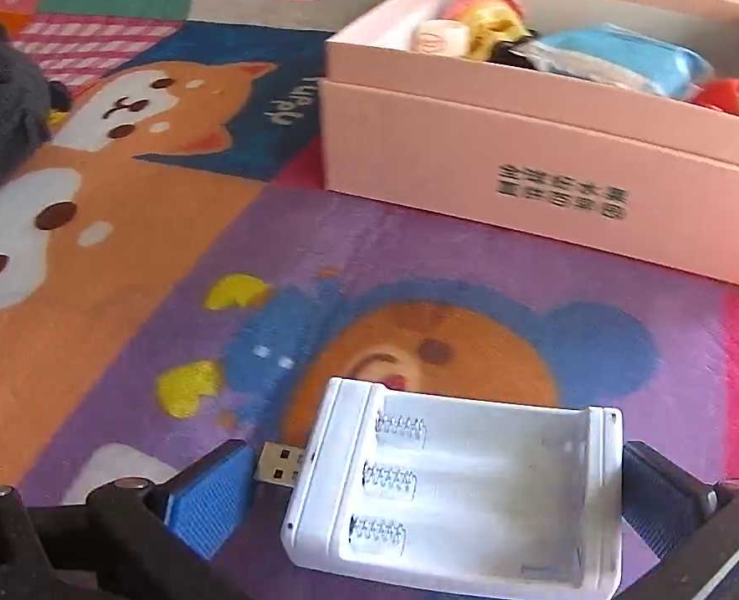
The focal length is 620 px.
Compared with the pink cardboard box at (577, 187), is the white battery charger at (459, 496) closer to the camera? yes
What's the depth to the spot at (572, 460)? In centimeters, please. 12.3 centimeters
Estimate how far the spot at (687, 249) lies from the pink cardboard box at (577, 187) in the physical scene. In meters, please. 0.050 meters
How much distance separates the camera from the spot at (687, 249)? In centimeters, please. 21.6 centimeters
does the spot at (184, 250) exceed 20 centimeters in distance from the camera yes
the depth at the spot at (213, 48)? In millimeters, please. 422 millimeters
